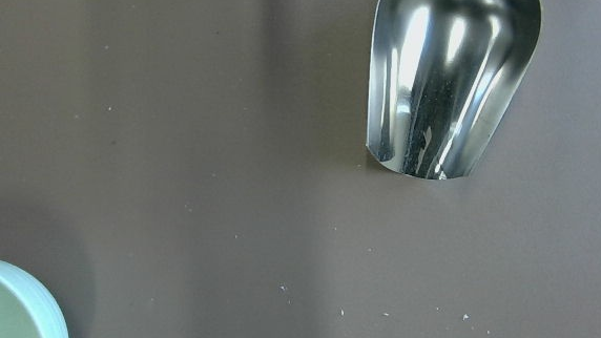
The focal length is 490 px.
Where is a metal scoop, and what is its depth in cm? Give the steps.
Location: (452, 77)
Edges: (375, 16), (539, 37)
Span in the image = sqrt((539 - 375)^2 + (37 - 16)^2) = 165 px
True span ≈ 9.8 cm
Depth = focal length * true span / span in the image = 490 * 9.8 / 165 = 29.1 cm
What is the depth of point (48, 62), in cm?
33.6
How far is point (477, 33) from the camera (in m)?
0.302
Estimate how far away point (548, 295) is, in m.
0.318
